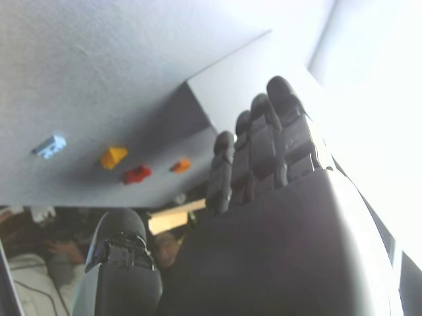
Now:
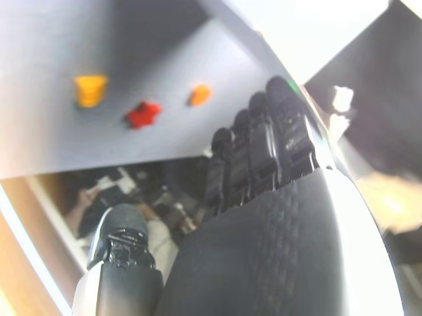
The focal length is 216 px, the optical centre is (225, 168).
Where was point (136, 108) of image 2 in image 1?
[134, 169]
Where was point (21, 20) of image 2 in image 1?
[103, 118]
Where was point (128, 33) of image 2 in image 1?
[157, 130]
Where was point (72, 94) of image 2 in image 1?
[99, 157]
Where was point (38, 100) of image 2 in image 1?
[75, 158]
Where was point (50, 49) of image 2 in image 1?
[107, 133]
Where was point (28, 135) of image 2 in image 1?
[48, 178]
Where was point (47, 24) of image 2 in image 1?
[116, 121]
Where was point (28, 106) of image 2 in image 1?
[66, 160]
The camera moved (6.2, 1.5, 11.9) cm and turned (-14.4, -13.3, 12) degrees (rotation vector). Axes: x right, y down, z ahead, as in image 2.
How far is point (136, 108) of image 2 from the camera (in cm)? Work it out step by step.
Same point in image 1: (134, 169)
Lens distortion: small
With the camera's turn undone = (134, 169) rotated by (14.4, 13.3, -12) degrees = (184, 129)
Parallax in x = 184 - 136 = 48 px
Pixels from centre = 184 - 225 = -41 px
Depth = (focal length * move right - pixels from centre * move ahead) / parallax = (216 * 6.2 - (-41) * 11.9) / 48 = (1339.2 - (-487.9)) / 48 = 1827.1 / 48 = 38.1 cm
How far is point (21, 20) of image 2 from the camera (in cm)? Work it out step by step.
Same point in image 1: (103, 118)
Lens distortion: too large to triangulate
Depth by eye ~ 17.6 cm
